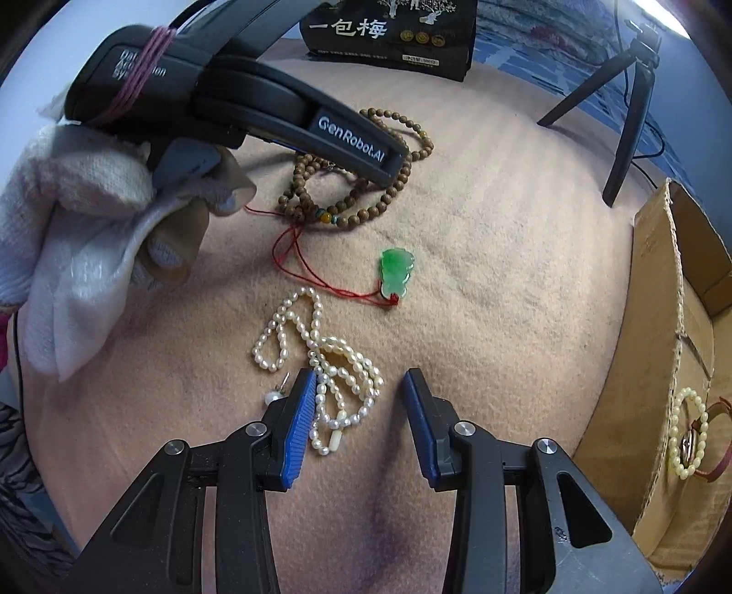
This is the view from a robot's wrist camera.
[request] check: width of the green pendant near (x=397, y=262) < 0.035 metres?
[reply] yes
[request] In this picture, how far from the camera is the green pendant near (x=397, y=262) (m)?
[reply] 0.143
